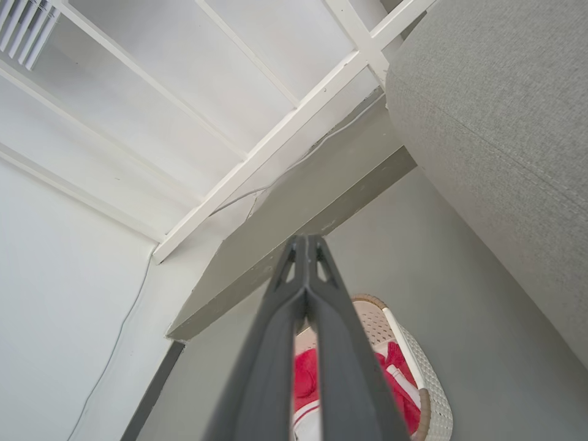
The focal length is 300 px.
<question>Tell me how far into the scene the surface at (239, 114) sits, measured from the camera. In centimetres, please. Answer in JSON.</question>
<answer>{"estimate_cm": 99.1}</answer>
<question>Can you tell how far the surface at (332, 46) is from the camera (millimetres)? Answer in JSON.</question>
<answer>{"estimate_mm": 902}</answer>
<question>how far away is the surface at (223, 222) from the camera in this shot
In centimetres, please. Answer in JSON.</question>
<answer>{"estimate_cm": 111.3}</answer>
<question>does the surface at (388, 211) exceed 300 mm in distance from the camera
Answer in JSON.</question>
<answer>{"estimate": true}</answer>
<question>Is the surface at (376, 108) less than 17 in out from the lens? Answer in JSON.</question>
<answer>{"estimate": false}</answer>
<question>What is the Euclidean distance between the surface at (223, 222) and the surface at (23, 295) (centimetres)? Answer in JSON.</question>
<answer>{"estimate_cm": 60.5}</answer>
